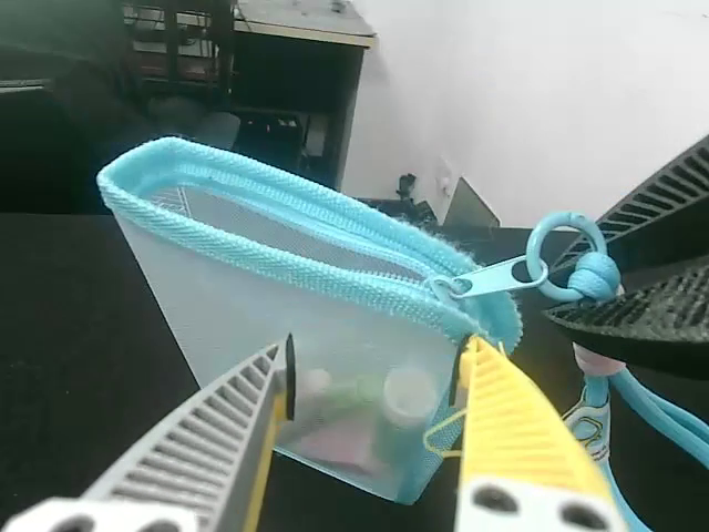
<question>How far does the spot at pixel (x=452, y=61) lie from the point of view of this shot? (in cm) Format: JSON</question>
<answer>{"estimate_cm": 129.2}</answer>
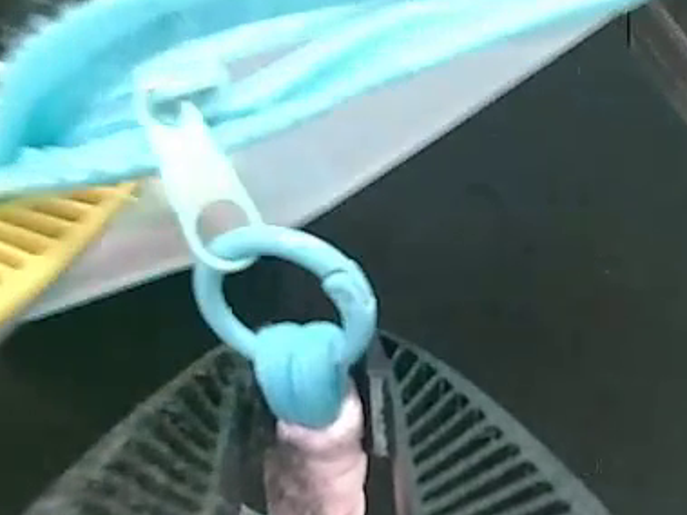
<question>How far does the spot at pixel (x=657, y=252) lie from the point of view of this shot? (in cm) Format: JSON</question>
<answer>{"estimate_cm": 40.1}</answer>
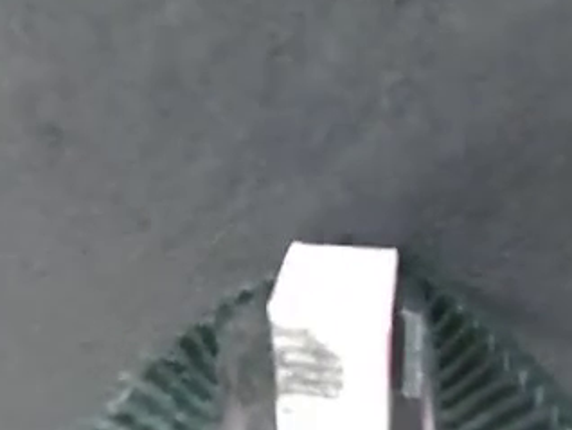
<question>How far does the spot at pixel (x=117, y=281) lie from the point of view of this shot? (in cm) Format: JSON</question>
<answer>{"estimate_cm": 13.8}</answer>
